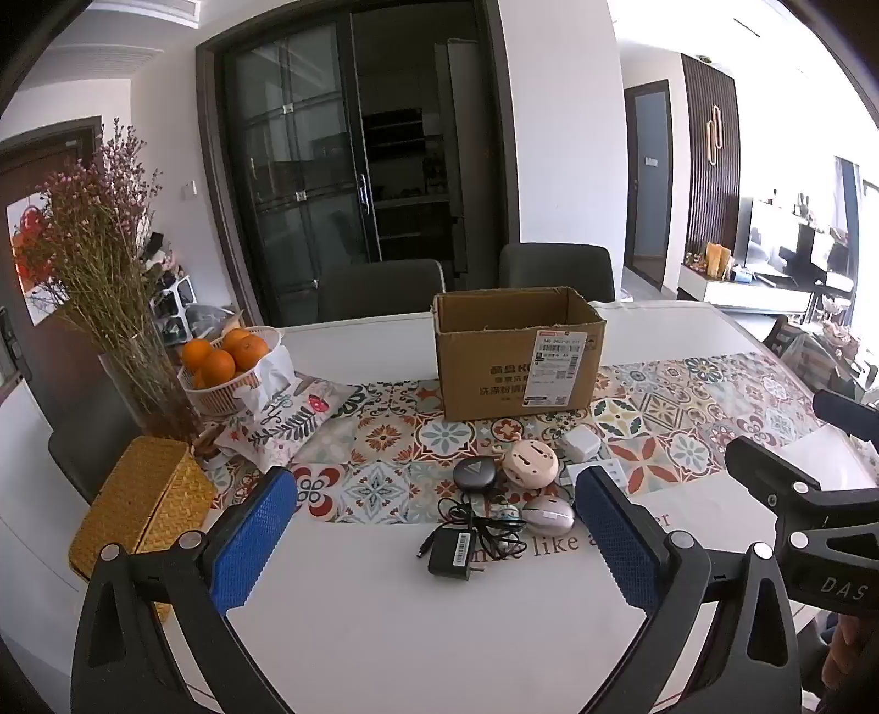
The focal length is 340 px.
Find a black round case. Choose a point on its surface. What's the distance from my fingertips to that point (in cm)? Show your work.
Where the fingertips would meet: pixel (435, 461), depth: about 13.1 cm
Black round case: pixel (476, 474), depth: about 40.1 cm
Forward = object depth - fingertip depth = 40.1 - 13.1 = 27.0 cm
Right of the fingertips: about 5.0 cm
Down from the fingertips: about 8.9 cm
Total distance = sqrt(forward^2 + right^2 + down^2) = sqrt(27.0^2 + 5.0^2 + 8.9^2) = 28.9 cm
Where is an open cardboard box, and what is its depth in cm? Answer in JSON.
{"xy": [517, 352], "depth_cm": 44.3}
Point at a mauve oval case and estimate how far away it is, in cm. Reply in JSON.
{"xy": [548, 514], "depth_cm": 33.7}
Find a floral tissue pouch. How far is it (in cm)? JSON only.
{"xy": [286, 418], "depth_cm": 47.4}
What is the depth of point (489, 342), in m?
0.435
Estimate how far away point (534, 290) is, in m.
0.547
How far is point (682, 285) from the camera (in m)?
2.315
